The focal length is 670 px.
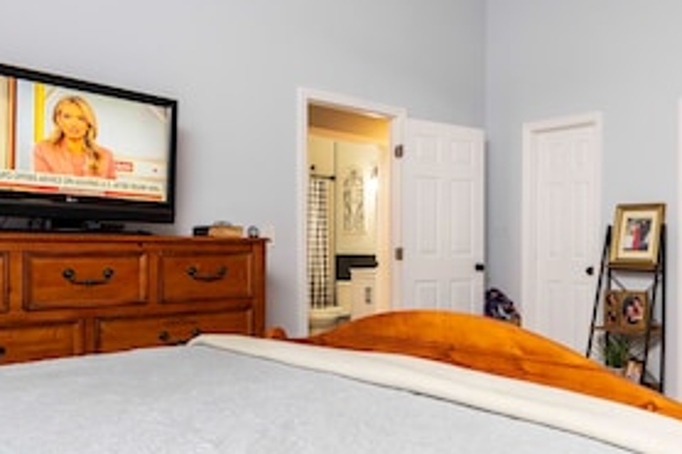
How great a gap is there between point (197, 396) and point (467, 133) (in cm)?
391

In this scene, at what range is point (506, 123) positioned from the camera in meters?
5.19

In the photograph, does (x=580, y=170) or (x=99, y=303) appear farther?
(x=580, y=170)

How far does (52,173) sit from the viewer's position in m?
3.07

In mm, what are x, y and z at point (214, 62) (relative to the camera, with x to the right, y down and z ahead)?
(-633, -894, 3917)

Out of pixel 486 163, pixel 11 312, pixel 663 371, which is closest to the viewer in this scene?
pixel 11 312

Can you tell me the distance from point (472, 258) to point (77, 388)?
3703 mm

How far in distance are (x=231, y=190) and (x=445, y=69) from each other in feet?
6.66

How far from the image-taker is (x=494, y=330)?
1.64 meters

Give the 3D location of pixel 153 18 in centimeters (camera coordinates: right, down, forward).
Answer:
(-89, -106, 372)

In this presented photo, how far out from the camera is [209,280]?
3.25 meters

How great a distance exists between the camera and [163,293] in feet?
10.2

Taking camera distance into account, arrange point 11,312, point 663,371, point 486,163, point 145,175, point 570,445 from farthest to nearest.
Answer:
point 486,163
point 663,371
point 145,175
point 11,312
point 570,445

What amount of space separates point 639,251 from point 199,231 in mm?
2727

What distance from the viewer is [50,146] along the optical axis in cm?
307

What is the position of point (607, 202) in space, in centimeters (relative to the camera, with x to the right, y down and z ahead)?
(190, -17, 448)

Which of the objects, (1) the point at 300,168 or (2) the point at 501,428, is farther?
(1) the point at 300,168

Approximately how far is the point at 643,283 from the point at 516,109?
1707 mm

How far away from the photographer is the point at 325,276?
24.2ft

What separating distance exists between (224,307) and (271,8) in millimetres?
1856

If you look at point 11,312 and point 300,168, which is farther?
point 300,168

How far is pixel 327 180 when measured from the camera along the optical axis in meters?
7.48

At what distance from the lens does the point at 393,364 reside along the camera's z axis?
1587mm
